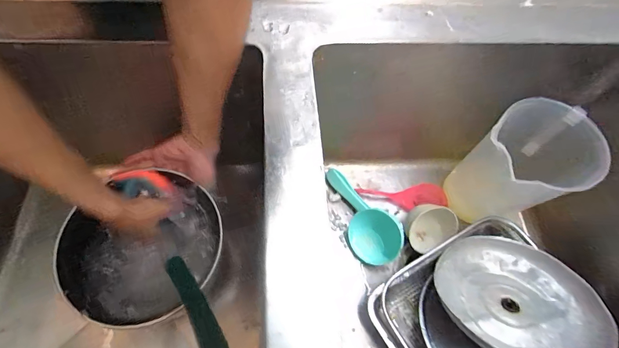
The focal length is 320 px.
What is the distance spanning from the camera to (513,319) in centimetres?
50.2

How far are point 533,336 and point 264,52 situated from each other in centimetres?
53.8

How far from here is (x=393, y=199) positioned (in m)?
0.67

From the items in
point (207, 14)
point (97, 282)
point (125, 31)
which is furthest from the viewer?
point (125, 31)

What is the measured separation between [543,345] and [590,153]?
0.921 feet

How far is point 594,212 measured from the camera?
644mm

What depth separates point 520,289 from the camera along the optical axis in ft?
1.78

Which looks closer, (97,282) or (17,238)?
(97,282)

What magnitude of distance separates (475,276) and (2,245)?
2.621ft

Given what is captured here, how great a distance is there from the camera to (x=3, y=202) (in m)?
0.51

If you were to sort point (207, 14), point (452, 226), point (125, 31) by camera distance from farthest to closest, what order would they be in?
point (452, 226) > point (125, 31) > point (207, 14)

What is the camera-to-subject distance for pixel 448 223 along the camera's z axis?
620 millimetres

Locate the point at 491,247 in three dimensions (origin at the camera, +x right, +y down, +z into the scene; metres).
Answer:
(0.316, 0.131, 0.599)

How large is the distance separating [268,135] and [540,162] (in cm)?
49.5

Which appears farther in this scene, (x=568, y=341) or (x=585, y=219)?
(x=585, y=219)

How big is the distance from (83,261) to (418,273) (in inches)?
20.99

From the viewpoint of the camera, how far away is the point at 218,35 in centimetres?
33.1

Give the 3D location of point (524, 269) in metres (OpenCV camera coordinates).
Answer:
(0.355, 0.161, 0.571)

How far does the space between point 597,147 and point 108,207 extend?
67.3 cm

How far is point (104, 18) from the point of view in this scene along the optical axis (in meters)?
0.47

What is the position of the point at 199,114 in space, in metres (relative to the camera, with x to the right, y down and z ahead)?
(-0.142, -0.076, 0.407)

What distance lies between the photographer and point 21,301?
19.51 inches

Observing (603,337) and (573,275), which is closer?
(603,337)
